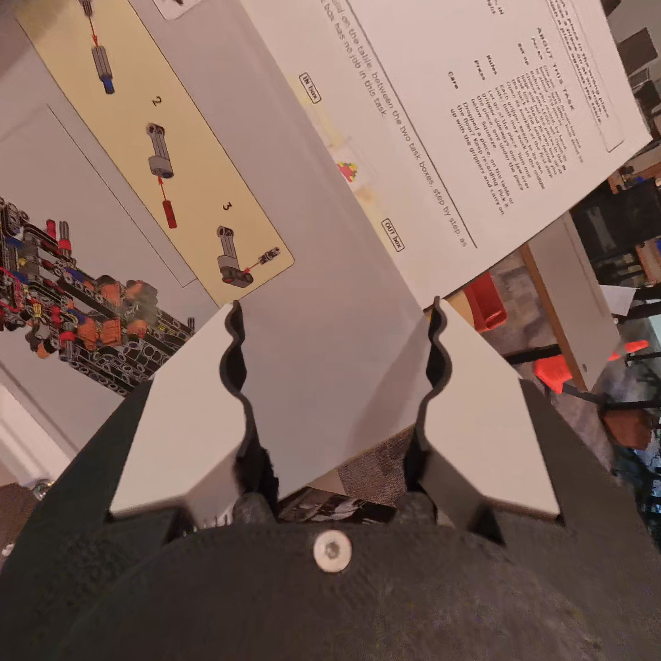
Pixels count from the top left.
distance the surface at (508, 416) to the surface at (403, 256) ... 9.2 cm
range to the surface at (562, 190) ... 17.2 cm
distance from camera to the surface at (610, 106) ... 19.3 cm
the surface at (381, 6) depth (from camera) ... 14.5 cm
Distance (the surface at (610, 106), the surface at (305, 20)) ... 19.2 cm
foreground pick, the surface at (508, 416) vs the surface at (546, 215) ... the surface at (508, 416)
